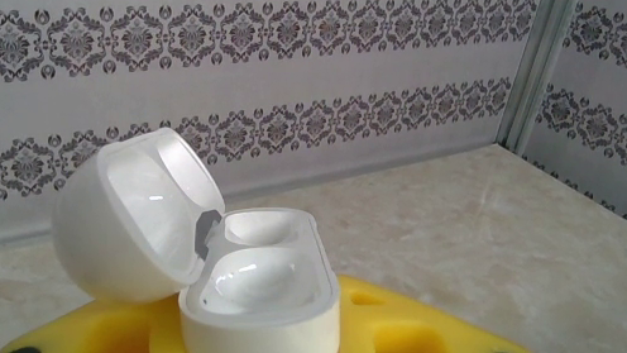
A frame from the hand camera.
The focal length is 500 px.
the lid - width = 0.021 metres.
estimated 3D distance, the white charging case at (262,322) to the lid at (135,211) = 0.022 metres.
